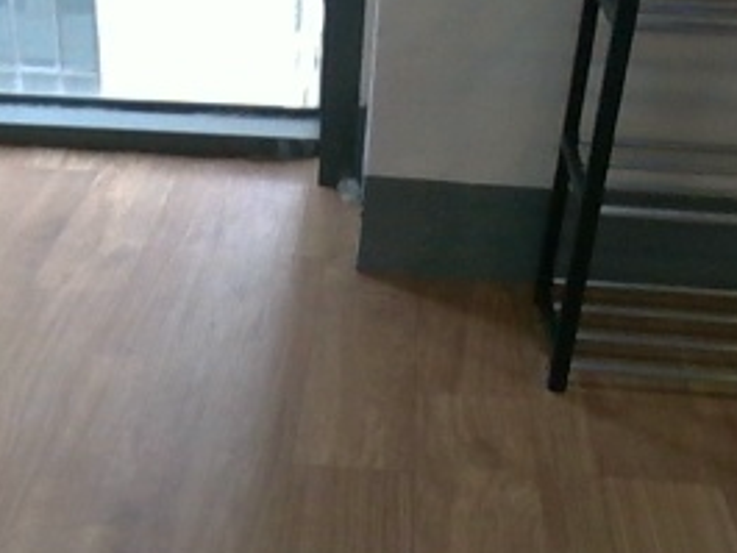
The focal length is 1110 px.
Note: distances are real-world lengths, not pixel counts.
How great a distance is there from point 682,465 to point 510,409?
6.29 inches

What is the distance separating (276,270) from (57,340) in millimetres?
274

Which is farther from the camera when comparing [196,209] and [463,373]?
[196,209]

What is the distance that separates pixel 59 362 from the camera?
107.2 cm

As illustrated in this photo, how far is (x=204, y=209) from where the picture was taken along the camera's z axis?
4.658ft

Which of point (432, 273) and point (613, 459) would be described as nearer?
point (613, 459)

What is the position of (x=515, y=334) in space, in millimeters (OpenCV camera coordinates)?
(152, 62, 1167)

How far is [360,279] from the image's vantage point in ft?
4.153

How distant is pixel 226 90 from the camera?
1688 millimetres

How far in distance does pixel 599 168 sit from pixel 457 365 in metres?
0.236

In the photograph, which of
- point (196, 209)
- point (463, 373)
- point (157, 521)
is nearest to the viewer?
point (157, 521)

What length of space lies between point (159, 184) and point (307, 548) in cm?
76.5

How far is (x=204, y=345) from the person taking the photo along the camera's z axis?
111.4 cm

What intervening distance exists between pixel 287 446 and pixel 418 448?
0.375ft

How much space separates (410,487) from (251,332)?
0.976ft

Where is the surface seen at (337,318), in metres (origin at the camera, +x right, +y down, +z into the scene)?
(-0.033, 0.046, 1.181)

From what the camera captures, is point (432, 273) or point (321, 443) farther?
point (432, 273)

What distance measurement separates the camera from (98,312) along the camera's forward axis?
1165 mm

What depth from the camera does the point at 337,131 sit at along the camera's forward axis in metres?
1.528

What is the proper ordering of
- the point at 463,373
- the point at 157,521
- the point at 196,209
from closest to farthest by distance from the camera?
the point at 157,521
the point at 463,373
the point at 196,209

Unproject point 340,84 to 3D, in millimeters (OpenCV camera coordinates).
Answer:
(-39, -251, 1505)

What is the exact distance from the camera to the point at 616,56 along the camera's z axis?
0.965 metres

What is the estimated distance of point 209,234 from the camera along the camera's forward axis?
1.358m
